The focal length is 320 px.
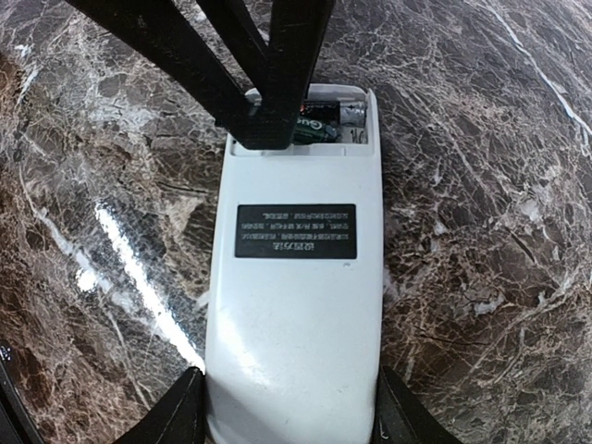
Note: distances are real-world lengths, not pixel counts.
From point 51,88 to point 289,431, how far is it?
0.21 meters

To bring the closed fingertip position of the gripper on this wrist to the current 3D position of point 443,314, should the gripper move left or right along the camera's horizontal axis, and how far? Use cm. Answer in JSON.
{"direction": "right", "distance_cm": 5.8}

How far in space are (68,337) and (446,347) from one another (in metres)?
0.15

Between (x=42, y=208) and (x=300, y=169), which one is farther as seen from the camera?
(x=42, y=208)

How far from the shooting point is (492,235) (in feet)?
0.37

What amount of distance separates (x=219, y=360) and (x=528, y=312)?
0.405 ft

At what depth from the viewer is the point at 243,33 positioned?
0.300ft

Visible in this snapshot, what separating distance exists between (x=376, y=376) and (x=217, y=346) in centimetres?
4.8

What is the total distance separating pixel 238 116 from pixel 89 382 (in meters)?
0.12

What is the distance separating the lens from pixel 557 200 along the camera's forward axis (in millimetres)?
115

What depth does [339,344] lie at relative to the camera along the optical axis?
85 mm

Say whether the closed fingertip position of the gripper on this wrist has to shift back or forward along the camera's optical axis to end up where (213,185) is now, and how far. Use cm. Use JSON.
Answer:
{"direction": "forward", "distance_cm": 2.7}

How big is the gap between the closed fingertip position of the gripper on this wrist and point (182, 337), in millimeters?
42

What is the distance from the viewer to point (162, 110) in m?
0.13

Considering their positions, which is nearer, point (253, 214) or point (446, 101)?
point (253, 214)

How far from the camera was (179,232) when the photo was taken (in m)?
0.12

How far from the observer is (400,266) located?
0.11m

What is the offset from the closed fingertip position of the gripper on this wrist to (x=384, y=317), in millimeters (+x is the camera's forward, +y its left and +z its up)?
(13, -34, 18)

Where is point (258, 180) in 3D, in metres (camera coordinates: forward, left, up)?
(0.101, 0.009, 0.013)

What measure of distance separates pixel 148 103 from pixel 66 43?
0.10 metres

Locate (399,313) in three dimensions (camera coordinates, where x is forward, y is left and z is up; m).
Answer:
(0.107, -0.040, -0.033)

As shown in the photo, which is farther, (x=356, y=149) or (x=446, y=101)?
(x=446, y=101)

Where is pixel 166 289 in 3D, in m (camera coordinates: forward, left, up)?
(0.111, 0.045, -0.025)

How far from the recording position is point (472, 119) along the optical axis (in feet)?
0.41

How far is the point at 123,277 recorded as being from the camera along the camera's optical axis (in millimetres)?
112
